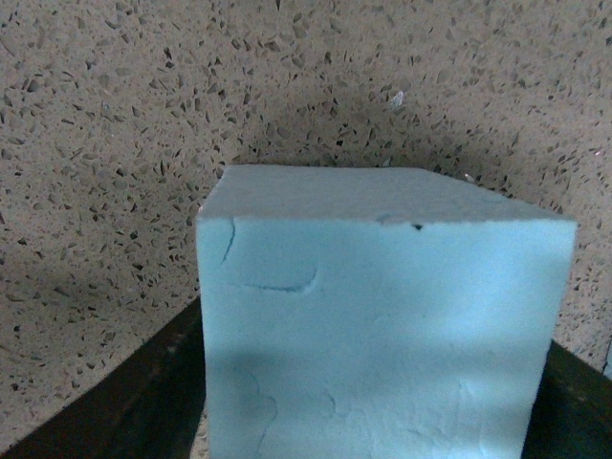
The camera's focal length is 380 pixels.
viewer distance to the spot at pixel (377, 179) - 3 in
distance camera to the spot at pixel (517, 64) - 4 in
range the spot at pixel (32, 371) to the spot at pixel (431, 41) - 6 in
